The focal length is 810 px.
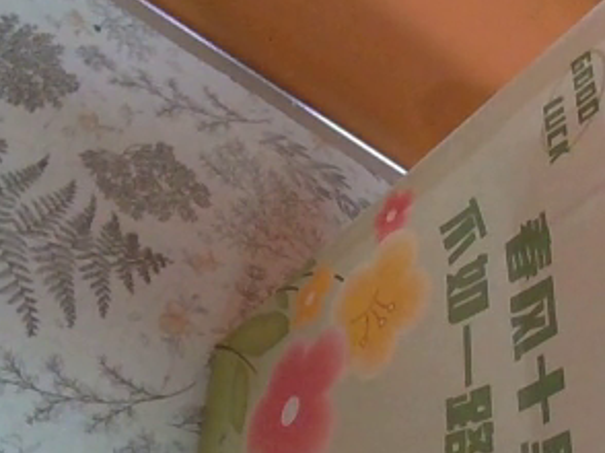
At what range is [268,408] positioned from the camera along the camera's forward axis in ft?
1.069

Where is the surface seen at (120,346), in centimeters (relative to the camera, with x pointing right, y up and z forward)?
(-8.7, -5.8, 38.4)

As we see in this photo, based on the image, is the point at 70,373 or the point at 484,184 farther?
the point at 70,373

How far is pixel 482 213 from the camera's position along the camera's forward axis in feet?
0.832

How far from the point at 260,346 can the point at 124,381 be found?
6.8cm

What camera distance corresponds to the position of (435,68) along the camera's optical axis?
0.558 m

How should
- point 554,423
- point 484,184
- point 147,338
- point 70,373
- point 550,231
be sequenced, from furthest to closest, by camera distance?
point 147,338 > point 70,373 > point 484,184 > point 550,231 > point 554,423

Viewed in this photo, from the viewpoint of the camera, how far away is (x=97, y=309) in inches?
15.27

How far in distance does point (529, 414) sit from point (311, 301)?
0.150 m

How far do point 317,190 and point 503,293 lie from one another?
30.3 cm

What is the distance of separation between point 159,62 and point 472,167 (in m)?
0.281

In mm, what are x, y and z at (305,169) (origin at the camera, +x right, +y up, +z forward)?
(2, 36, 526)

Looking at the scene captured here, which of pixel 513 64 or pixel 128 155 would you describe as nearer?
pixel 128 155

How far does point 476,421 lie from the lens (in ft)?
0.693

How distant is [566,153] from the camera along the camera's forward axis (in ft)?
0.749

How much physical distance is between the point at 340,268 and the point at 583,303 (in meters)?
0.139

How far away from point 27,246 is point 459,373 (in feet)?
0.779

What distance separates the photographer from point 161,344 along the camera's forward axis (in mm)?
398

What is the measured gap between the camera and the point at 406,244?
0.287 m

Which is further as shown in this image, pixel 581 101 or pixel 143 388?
pixel 143 388

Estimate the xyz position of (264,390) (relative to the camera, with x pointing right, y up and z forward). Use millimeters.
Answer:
(-16, -69, 337)

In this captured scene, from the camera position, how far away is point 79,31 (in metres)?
0.473

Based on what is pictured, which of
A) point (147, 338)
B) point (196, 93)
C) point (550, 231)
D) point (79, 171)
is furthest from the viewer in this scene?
point (196, 93)
